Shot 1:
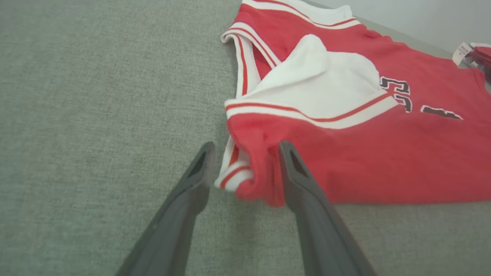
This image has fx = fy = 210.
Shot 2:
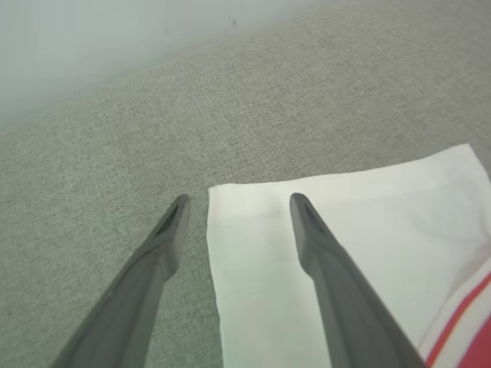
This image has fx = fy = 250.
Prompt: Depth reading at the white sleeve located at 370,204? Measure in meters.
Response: 0.140 m

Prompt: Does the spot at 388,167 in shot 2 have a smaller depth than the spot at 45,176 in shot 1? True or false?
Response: false

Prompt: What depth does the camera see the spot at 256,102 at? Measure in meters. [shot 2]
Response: 0.171 m

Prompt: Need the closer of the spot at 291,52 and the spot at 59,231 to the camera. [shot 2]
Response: the spot at 59,231

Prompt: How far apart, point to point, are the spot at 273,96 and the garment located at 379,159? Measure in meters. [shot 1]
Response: 0.097 m

